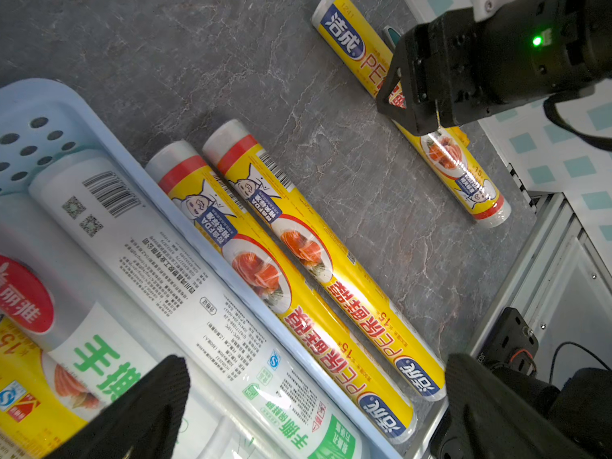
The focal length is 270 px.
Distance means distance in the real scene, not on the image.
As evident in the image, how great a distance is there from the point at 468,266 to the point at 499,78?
0.761ft

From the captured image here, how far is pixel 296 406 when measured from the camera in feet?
0.649

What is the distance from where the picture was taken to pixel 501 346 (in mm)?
334

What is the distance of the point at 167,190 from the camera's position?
192 mm

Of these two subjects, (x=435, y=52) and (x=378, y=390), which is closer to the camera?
(x=435, y=52)

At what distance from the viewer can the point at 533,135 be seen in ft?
1.302

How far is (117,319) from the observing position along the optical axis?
0.167 m

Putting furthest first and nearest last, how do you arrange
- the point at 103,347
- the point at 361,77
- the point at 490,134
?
the point at 490,134
the point at 361,77
the point at 103,347

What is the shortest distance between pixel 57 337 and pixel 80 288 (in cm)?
2.7

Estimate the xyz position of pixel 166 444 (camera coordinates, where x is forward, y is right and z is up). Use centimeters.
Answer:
(8.7, -4.3, -6.3)

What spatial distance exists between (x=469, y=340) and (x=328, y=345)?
21.9 centimetres

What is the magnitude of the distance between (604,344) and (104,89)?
2.390 feet

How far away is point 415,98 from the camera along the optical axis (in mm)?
197

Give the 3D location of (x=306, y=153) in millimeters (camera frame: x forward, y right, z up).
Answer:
(270, 1, 72)

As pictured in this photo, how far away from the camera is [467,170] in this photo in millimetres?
300

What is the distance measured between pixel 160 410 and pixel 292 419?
0.139 meters

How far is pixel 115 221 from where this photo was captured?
17.0 cm

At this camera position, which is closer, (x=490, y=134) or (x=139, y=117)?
(x=139, y=117)

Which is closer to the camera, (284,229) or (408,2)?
(284,229)

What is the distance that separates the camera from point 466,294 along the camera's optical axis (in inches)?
13.20

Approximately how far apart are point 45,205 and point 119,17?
16.2 centimetres

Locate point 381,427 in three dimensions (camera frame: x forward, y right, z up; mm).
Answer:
(240, 66, -162)

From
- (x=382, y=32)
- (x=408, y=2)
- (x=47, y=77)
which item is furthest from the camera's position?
(x=408, y=2)
